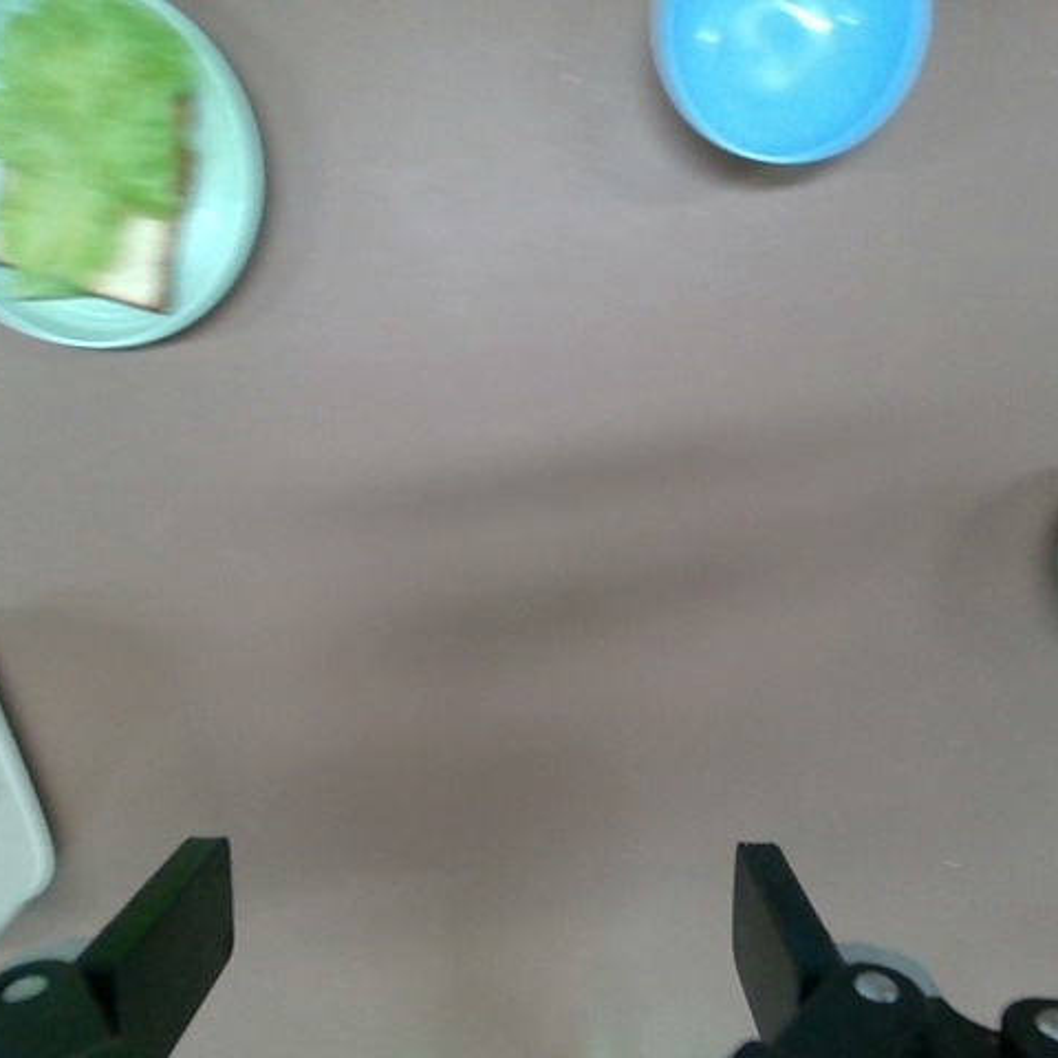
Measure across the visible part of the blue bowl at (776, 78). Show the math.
Actual size ~ 12.8 cm
Edge pixels: (662, 81), (913, 81)
Size in the image = 913 - 662 = 251 px
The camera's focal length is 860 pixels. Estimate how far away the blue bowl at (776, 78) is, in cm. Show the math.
Distance = focal length * actual size / size in the image = 860 * 12.8 / 251 = 43.9 cm
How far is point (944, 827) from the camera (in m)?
0.612
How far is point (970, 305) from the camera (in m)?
0.517
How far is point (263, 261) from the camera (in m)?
0.512
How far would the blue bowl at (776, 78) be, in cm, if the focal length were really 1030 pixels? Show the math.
Distance = focal length * actual size / size in the image = 1030 * 12.8 / 251 = 52.5 cm
